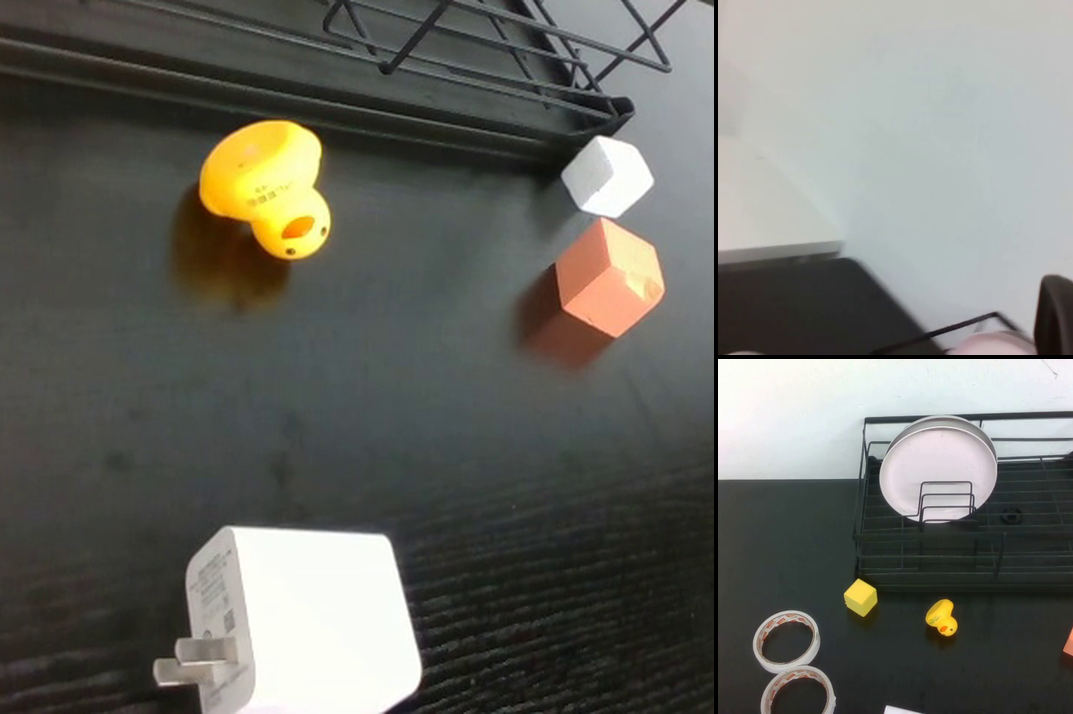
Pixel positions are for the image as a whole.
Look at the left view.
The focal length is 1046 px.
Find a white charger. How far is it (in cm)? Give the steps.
Position in the image: (298, 619)
Opposite edges: (190, 619), (411, 619)
Apparent size = 411 − 190 = 221 px
Actual size ≈ 5.9 cm
Depth = focal length × actual size ÷ apparent size = 1046 × 5.9 ÷ 221 = 27.9 cm
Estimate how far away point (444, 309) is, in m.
0.447
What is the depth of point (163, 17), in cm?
43.1
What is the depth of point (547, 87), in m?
0.619
